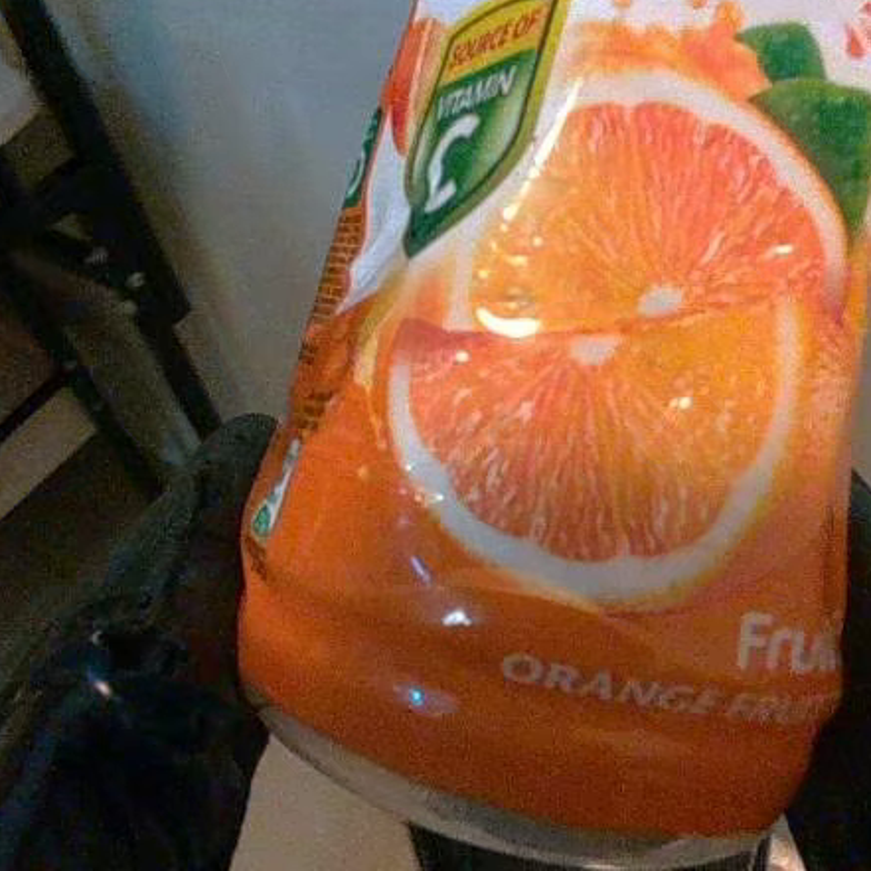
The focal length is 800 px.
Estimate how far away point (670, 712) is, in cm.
5.8
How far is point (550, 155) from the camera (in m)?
0.062
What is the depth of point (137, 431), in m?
0.913
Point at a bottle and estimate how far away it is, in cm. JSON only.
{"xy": [579, 378], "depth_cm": 5.9}
